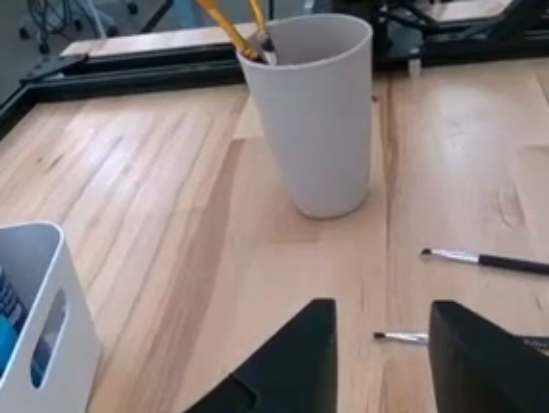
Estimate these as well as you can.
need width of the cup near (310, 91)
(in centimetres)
7.0 centimetres
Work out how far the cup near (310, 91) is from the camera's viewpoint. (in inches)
14.3 inches
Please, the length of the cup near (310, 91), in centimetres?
13.2 centimetres
